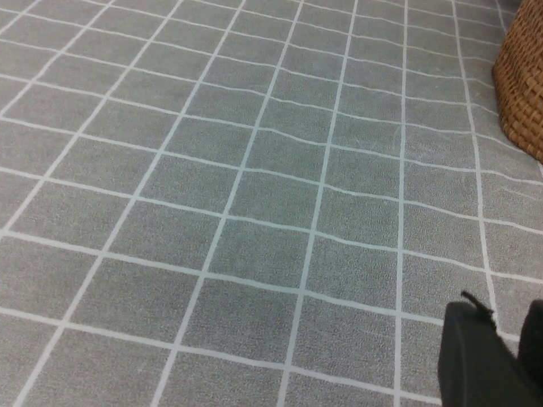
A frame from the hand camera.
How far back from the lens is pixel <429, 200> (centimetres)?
30.4
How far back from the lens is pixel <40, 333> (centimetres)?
22.1
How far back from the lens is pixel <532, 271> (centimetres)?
27.3
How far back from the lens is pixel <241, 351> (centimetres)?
22.4
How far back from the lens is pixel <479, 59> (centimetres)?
43.7
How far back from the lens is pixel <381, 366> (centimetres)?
22.5
